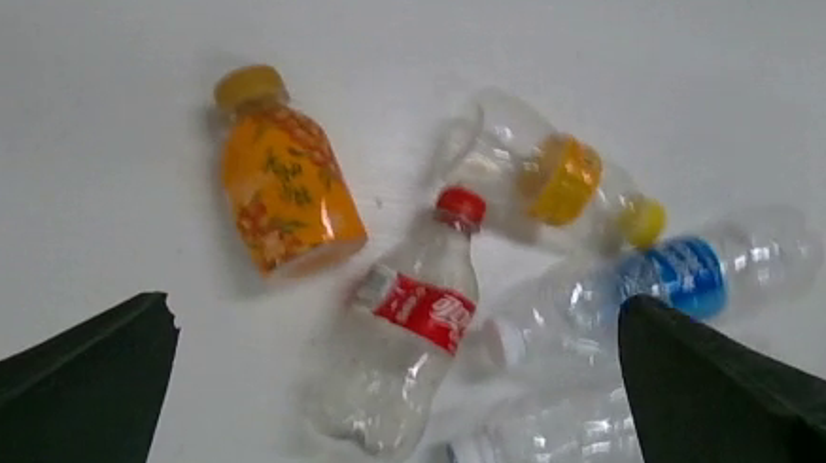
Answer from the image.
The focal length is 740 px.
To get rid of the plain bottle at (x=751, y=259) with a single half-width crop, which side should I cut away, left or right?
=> right
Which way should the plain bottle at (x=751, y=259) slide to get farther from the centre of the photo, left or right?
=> right
